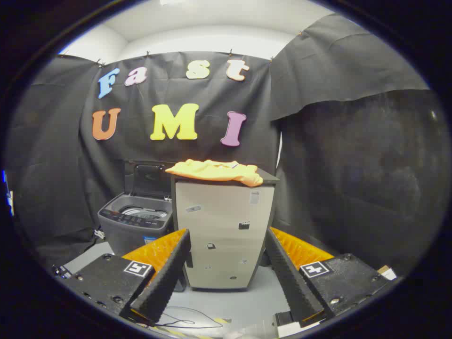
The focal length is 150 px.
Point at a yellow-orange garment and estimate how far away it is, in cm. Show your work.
Pixel: (213, 171)
Edges: (175, 164), (260, 176)
Size in the image = √((260 − 175)² + (176 − 164)²) = 86 px
Actual size ≈ 33.2 cm
Depth = focal length × actual size ÷ size in the image = 150 × 33.2 ÷ 86 = 57.9 cm
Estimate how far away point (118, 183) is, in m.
1.04
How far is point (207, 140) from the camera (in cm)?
109.5
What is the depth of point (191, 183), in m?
0.51
